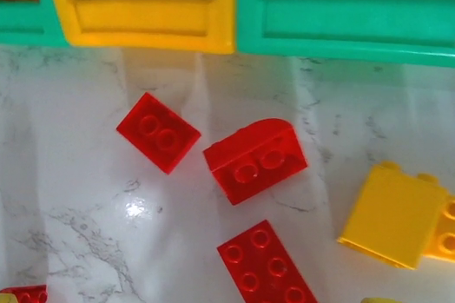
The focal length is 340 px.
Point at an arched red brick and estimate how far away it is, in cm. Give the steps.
Position in the image: (256, 159)
Opposite edges: (216, 178), (296, 136)
Apparent span = √((296 - 216)² + (178 - 136)²) = 90 px
True span ≈ 4.7 cm
Distance = focal length · true span / apparent span = 340 · 4.7 / 90 = 17.8 cm
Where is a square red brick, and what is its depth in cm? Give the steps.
Position in the image: (158, 131)
Opposite edges: (142, 152), (174, 113)
Apparent span = √((174 - 142)² + (152 - 113)²) = 50 px
True span ≈ 3.1 cm
Distance = focal length · true span / apparent span = 340 · 3.1 / 50 = 21.1 cm
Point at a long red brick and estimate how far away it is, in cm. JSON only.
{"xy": [275, 288], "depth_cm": 17.0}
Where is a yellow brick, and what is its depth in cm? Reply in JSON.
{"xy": [394, 215], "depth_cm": 15.1}
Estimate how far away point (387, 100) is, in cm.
19.2
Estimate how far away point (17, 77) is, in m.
0.289
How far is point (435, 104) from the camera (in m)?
0.184
